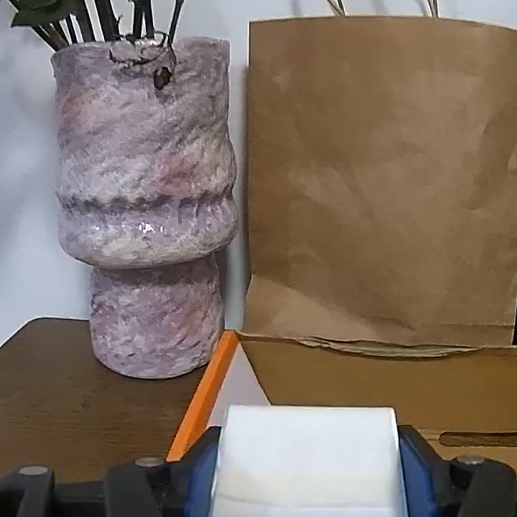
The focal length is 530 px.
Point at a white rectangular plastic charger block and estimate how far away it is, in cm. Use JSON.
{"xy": [308, 495], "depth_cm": 11.2}
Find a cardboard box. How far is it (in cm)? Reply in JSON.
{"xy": [475, 401], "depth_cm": 31.6}
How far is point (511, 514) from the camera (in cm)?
8.0
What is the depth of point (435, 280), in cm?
36.4
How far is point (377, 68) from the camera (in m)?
0.33
